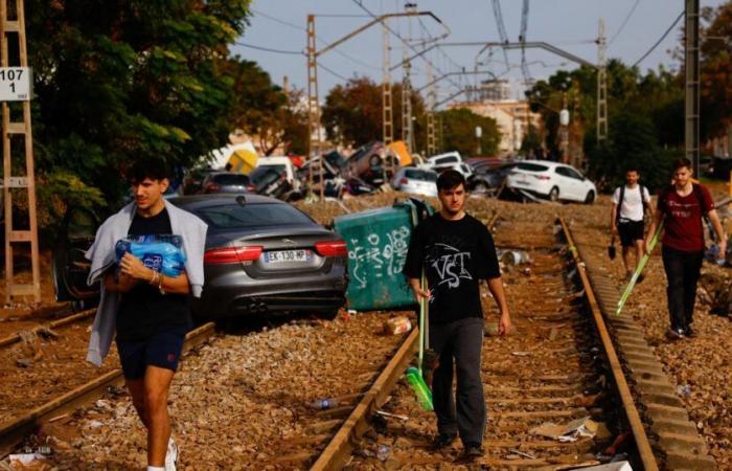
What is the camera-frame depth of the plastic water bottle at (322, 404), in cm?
808.6
